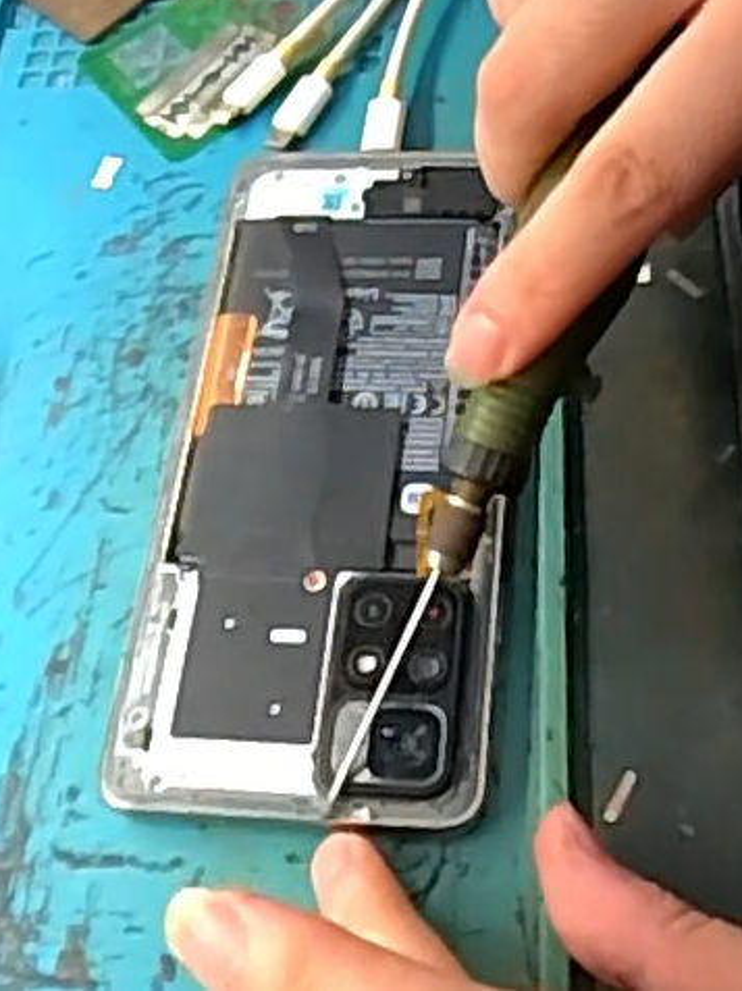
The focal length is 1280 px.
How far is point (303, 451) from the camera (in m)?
0.28
